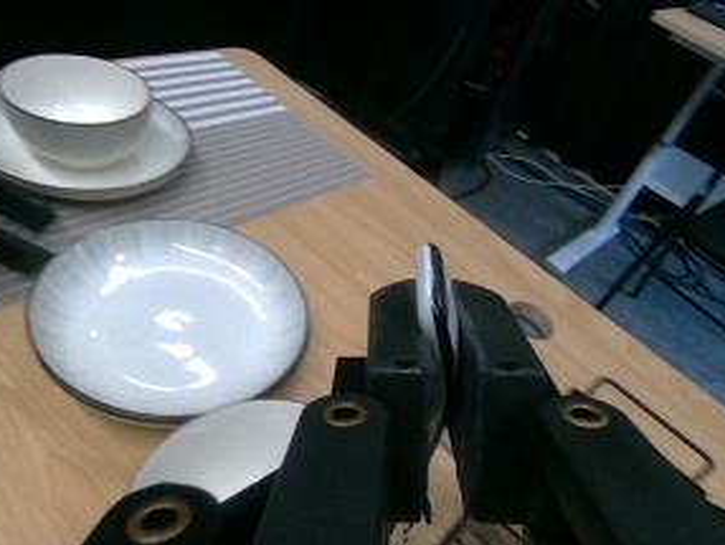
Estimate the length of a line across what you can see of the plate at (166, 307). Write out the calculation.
Real size: about 17.5 cm
Edge pixels: (29, 321), (307, 321)
Size in pixels = 307 - 29 = 278 px
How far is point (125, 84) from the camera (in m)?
0.496
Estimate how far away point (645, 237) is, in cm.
204.2
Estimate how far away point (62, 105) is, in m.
0.493
